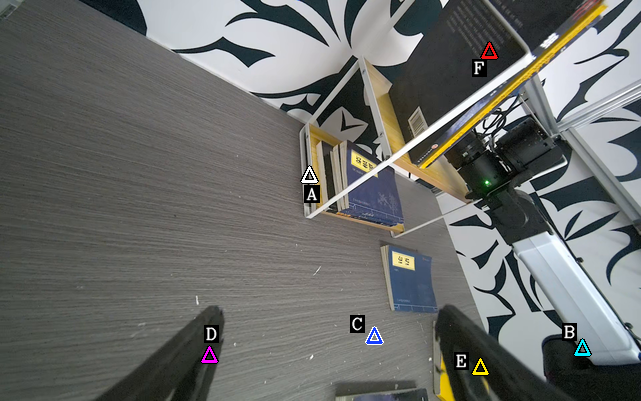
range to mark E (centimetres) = 6.9
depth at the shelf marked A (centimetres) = 44.0
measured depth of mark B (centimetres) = 32.2
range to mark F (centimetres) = 23.0
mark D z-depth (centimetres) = 8.6
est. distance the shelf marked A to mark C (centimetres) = 30.7
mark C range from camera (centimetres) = 41.7
